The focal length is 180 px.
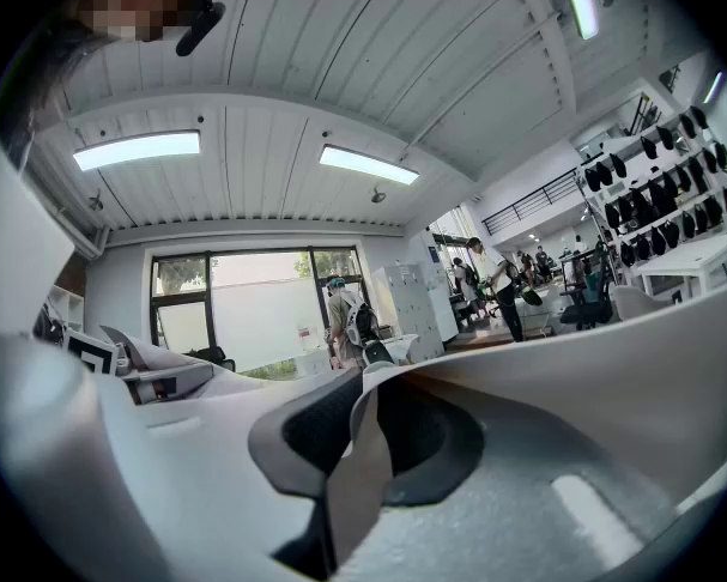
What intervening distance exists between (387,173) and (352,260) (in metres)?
2.029

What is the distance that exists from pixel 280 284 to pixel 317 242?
0.968 metres

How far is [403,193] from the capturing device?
266.1 cm

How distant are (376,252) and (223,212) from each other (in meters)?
2.681

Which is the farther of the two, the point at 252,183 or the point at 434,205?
the point at 434,205

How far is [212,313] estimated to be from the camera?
217.0 cm

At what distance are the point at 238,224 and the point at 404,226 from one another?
3228 millimetres

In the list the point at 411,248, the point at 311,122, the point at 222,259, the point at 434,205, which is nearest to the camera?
the point at 311,122

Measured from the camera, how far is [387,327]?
89.44 inches

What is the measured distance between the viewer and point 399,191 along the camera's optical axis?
2595 millimetres

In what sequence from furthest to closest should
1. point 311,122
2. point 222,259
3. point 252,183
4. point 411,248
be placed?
point 411,248 > point 222,259 > point 252,183 > point 311,122

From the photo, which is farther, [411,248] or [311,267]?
[411,248]

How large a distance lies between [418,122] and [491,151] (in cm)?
138.5

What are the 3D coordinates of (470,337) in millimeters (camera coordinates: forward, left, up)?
(3044, -1984, -885)

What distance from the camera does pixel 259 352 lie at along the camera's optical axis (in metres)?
2.383

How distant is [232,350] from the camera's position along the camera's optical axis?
221.6 centimetres

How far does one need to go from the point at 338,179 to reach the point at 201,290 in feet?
8.118

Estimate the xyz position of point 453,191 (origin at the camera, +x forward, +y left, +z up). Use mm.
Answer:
(2690, -1569, 1743)

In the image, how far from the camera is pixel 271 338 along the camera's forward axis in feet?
8.253

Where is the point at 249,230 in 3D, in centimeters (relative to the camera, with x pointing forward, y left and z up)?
(231.4, 166.2, 85.9)

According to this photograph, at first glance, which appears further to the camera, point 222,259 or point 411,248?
point 411,248

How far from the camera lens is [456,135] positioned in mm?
1603

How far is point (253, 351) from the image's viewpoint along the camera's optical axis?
234.9 centimetres
